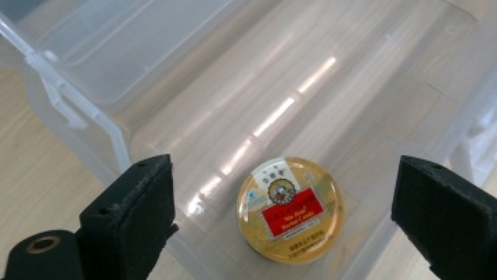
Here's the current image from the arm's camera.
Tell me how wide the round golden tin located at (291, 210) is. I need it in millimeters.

approx. 68 millimeters

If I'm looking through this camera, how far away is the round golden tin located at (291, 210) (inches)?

approx. 7.7 inches

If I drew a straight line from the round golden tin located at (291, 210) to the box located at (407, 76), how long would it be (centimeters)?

approx. 16.2 centimeters

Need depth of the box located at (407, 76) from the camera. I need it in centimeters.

approx. 25.9 centimeters

